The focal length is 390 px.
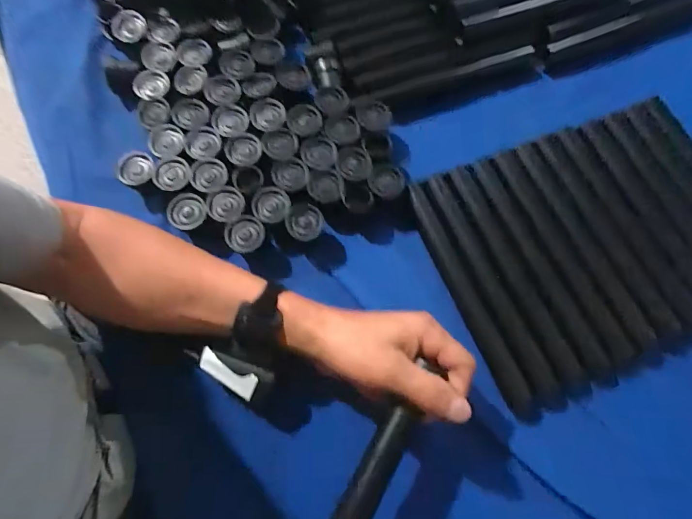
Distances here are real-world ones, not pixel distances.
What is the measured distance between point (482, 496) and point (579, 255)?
24.8 centimetres

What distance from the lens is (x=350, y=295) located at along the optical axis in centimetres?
37.7

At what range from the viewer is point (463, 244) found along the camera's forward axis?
15.21 inches

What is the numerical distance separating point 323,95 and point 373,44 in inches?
4.19

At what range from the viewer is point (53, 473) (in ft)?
0.996

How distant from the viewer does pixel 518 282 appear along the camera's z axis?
385 mm

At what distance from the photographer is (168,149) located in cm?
38.9

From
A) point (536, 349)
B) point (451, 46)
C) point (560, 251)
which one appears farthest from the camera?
point (451, 46)

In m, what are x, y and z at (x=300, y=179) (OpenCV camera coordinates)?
(-0.045, -0.078, 0.380)

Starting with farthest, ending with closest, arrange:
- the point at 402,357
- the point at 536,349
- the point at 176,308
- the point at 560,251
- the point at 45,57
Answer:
the point at 45,57 → the point at 560,251 → the point at 536,349 → the point at 176,308 → the point at 402,357

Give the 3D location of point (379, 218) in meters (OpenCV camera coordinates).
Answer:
(0.033, -0.040, 0.381)

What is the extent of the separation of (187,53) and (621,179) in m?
0.481

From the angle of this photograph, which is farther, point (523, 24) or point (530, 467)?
point (523, 24)

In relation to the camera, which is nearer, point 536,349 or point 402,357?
point 402,357

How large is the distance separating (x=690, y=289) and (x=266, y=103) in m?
0.457

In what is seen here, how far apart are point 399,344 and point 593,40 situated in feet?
1.440

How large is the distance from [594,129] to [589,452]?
1.030 feet

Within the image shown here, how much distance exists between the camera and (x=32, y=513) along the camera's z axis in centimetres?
28.7

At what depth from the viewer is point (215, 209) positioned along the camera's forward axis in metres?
0.373

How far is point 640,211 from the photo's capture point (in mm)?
401

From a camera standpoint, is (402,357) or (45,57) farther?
(45,57)

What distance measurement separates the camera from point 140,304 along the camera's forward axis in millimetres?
315

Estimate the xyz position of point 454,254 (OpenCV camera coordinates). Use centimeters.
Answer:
(10.7, -0.5, 38.3)
